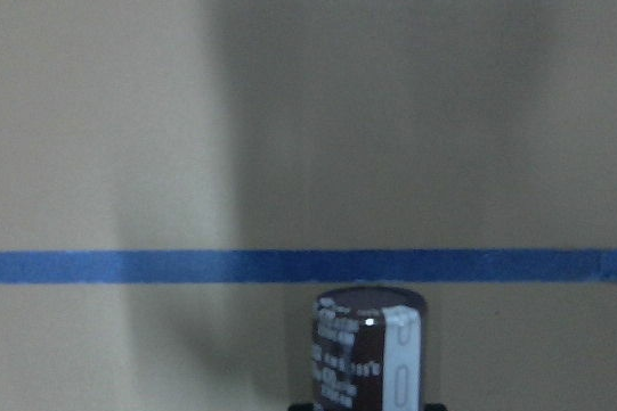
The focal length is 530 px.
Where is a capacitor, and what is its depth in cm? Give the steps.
Pixel: (368, 326)
Endpoints: (313, 394), (420, 398)
Size in pixels = √((420 − 313)² + (398 − 394)²) = 107 px
Actual size ≈ 2.8 cm
Depth = focal length × actual size / size in pixels = 530 × 2.8 / 107 = 13.9 cm
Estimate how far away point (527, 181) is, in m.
0.149
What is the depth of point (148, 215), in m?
0.155
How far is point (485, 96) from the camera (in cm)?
14.5
